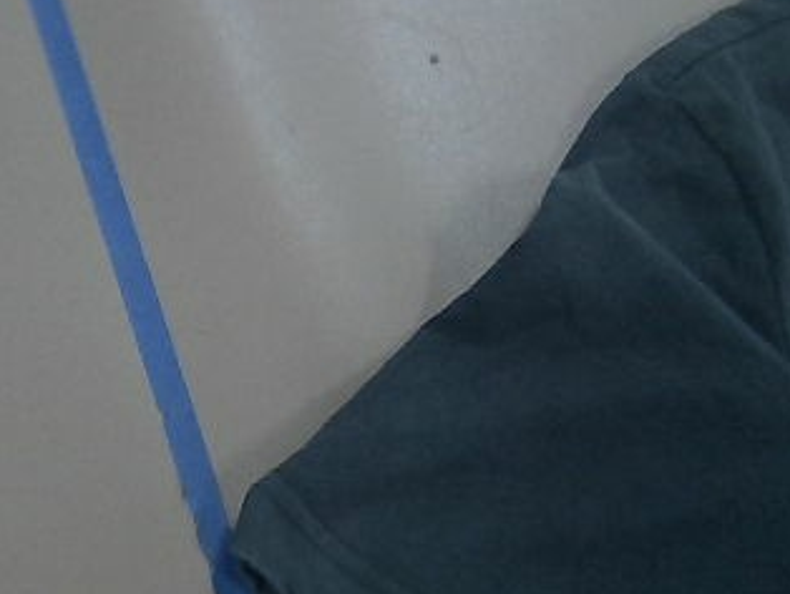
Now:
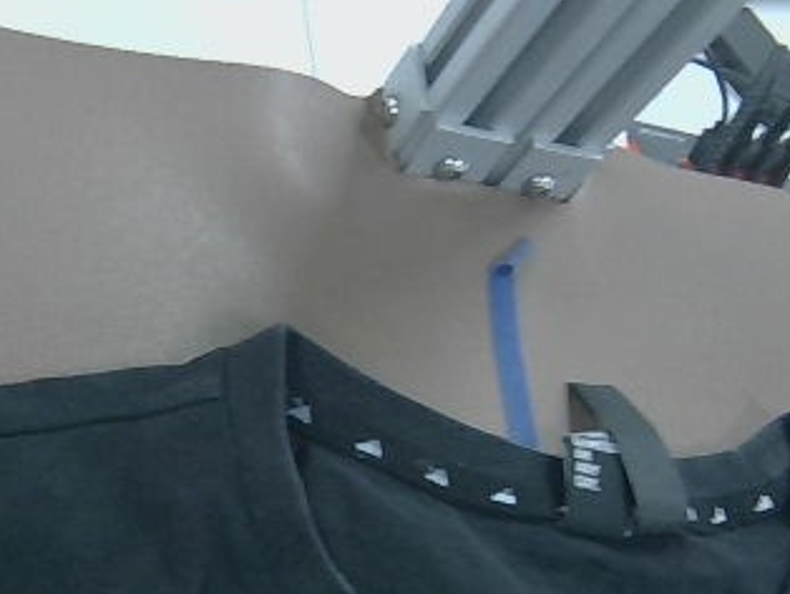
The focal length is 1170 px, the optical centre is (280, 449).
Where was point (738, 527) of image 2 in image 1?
out of view
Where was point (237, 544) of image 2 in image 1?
out of view
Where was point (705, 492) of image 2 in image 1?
out of view
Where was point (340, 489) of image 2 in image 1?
out of view
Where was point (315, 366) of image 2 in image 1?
out of view
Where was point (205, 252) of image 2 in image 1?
out of view
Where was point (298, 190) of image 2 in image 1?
out of view
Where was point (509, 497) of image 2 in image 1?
out of view
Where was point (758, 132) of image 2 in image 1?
out of view
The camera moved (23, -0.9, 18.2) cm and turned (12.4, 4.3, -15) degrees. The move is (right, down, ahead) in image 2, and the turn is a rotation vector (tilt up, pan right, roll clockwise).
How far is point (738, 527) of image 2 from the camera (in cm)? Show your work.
In image 1: out of view, so can't triangulate
Estimated depth ≈ 35.4 cm
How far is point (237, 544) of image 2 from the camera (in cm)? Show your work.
In image 1: out of view, so can't triangulate
Estimated depth ≈ 27.9 cm
